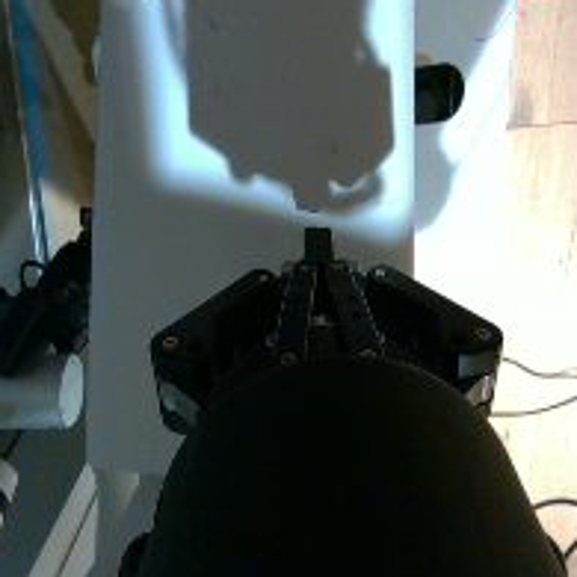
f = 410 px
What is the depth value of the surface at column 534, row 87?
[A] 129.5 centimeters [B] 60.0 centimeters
B
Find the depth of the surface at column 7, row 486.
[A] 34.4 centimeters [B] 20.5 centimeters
A
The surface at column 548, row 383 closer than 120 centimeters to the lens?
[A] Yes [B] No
A
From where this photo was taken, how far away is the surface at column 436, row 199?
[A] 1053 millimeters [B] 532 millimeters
B
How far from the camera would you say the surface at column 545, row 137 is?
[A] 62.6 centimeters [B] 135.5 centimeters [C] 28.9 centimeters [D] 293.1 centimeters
A
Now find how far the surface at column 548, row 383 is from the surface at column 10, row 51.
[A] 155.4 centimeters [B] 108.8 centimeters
B
